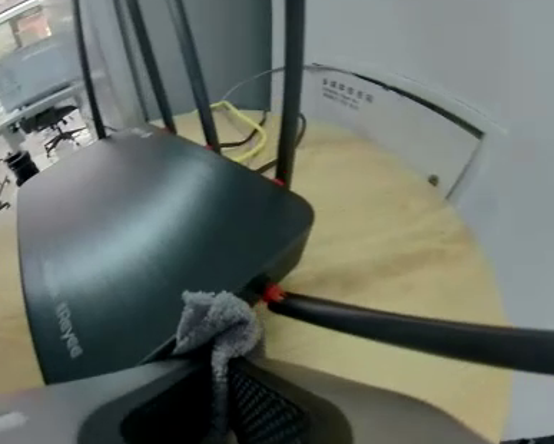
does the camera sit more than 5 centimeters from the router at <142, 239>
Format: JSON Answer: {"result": true}
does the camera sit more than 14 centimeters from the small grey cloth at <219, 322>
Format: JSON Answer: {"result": false}
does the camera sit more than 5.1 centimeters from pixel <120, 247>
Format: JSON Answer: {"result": true}
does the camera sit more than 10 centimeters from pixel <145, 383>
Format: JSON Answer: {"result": false}
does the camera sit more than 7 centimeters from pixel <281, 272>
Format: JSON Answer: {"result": true}
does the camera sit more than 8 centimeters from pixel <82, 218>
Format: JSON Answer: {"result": true}
